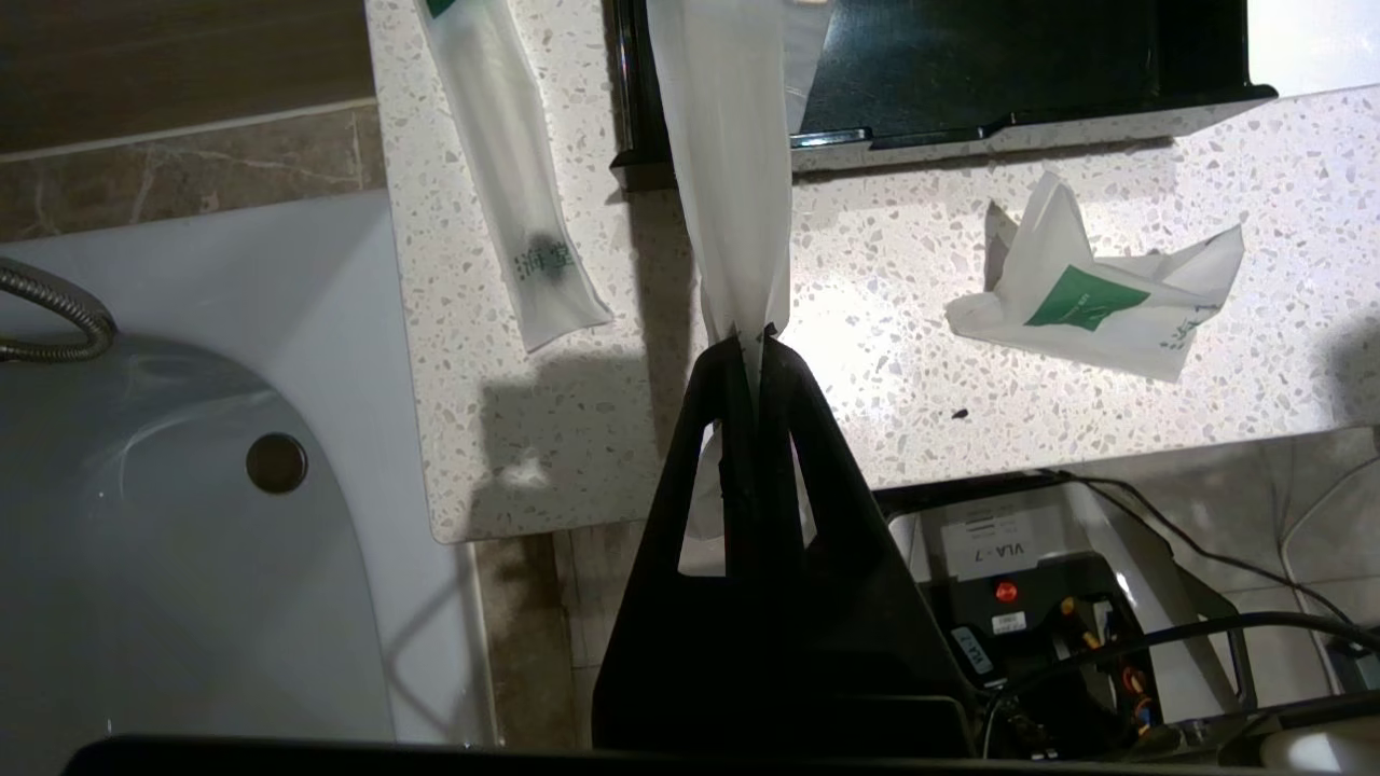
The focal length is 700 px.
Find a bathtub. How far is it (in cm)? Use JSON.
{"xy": [162, 539], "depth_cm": 93.1}
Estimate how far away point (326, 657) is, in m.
0.907
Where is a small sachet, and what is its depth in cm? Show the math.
Location: (1090, 296)
Edges: (1007, 254), (1216, 313)
Span in the image = √((1216 - 1007)² + (313 - 254)²) = 217 px
Physical span ≈ 7.1 cm
Distance = focal length · physical span / span in the image = 700 · 7.1 / 217 = 22.9 cm
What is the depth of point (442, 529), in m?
0.278
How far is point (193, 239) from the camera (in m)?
0.522
